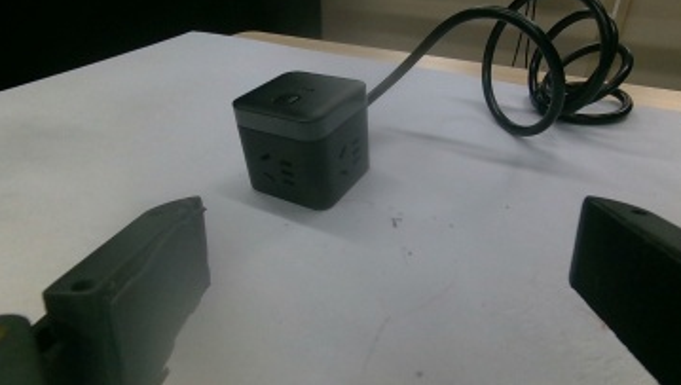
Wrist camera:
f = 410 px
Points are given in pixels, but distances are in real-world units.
Question: What is the direct line distance between the spot at (103, 209) and the spot at (441, 344)?
Answer: 21.0 cm

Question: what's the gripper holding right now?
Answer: nothing, it's open and empty

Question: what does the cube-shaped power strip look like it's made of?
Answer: it looks like it's made of hard plastic.

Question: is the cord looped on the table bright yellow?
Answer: no, it's black

Question: Quick one: depth of the cube at (302, 137)?
Answer: 20.8 cm

